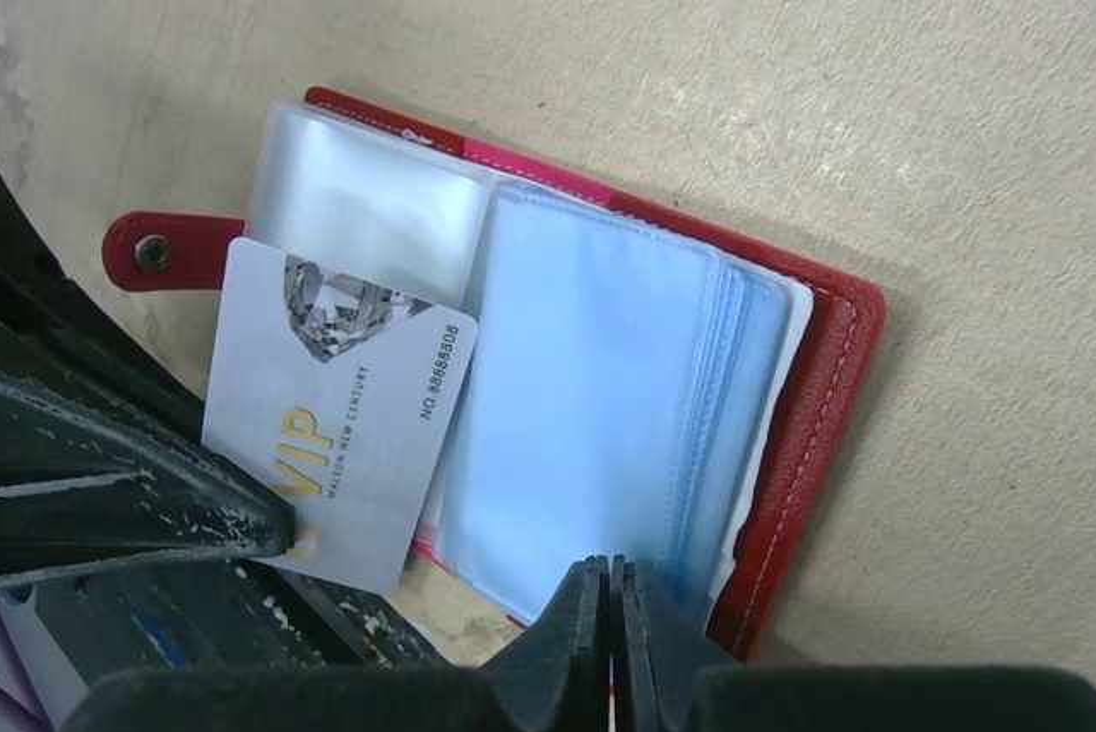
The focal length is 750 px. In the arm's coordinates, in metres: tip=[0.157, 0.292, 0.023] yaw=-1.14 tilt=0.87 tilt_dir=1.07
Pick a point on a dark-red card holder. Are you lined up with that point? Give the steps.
Dark-red card holder: at (817, 367)
Where the gripper would land if lowered straight down: (625, 548)
Gap right in the picture ≈ 0.036 m
Gap up in the picture ≈ 0.038 m
Picture right, in the arm's axes = (cos(yaw), sin(yaw)) = (cos(-1.14), sin(-1.14)) = (0.418, -0.909)
Picture up, in the arm's axes = (-sin(yaw), cos(yaw)) = (0.909, 0.418)
Move = gap right × picture right + gap up × picture up = 0.036 × (0.418, -0.909) + 0.038 × (0.909, 0.418) = (0.050, -0.017) m
Goal = tip + move = (0.157, 0.292) + (0.050, -0.017) = (0.207, 0.275) m
Distance to move = √(0.050² + (-0.017)²) = 0.053 m
Lined up (within 0.02 m)? 0.053 ≥ 0.02, so no
